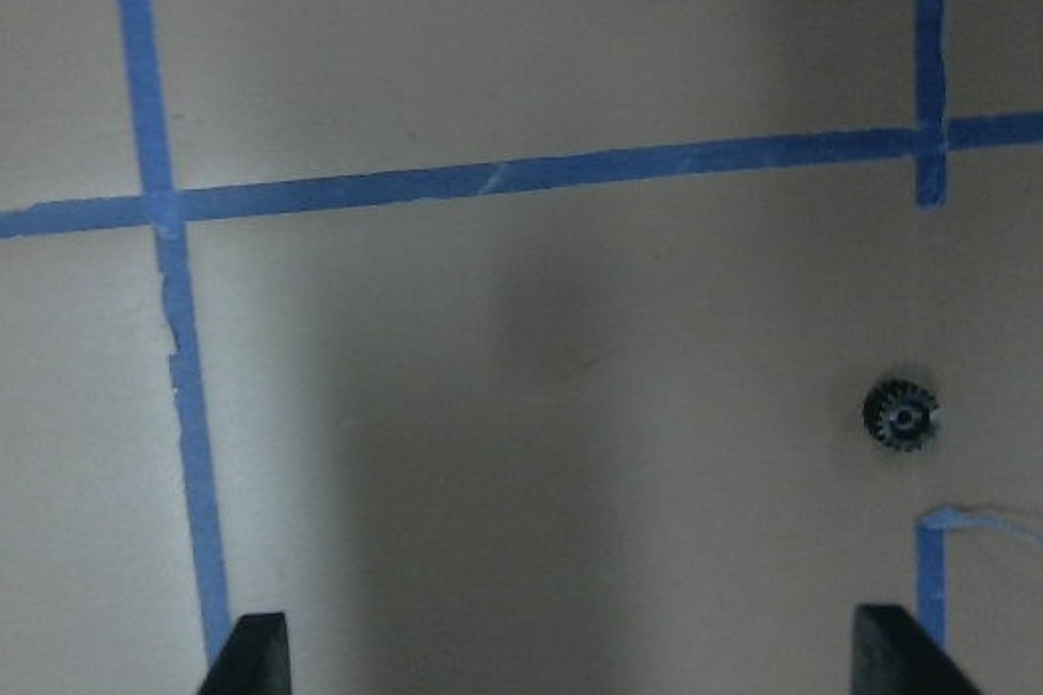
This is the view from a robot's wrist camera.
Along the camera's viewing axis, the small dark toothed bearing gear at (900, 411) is 0.29 m out.
